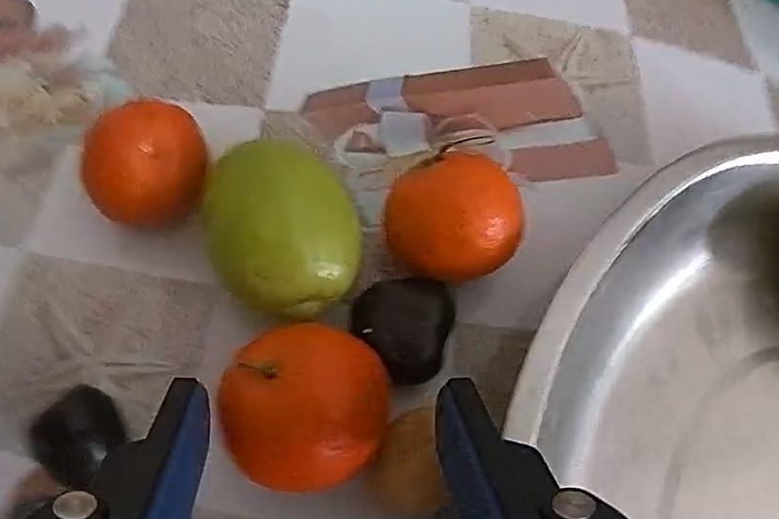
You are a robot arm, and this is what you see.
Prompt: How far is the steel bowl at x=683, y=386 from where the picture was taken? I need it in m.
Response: I'd estimate 0.146m.

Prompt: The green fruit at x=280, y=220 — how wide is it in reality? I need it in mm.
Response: Probably around 36mm.

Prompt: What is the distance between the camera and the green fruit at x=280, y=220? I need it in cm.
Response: It's roughly 13.7cm from the lens.

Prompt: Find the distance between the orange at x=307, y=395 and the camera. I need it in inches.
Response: Its depth is about 4.6in.

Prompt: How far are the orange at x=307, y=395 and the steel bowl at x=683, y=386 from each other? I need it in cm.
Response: I'd say 11.3cm.

